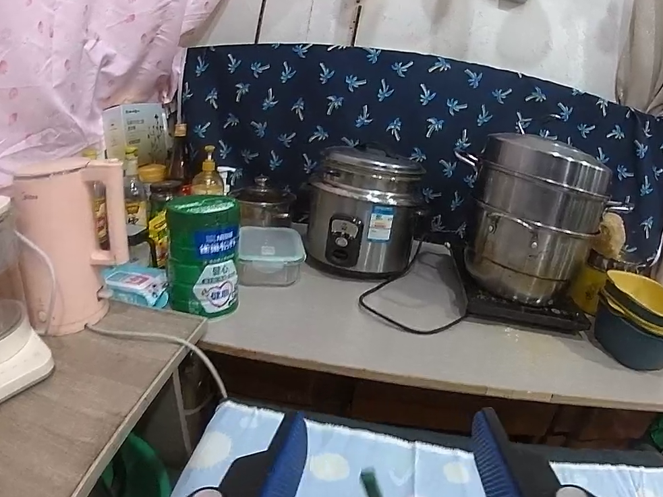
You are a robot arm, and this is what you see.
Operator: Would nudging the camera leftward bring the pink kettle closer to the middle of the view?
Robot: yes
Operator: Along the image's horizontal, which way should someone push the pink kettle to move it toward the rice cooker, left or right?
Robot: right
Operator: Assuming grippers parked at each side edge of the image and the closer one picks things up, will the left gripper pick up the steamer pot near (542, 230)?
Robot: no
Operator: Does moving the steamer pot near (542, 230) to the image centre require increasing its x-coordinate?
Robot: no
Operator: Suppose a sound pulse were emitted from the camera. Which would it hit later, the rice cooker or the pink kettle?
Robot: the rice cooker
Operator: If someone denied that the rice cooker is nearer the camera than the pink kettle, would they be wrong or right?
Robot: right
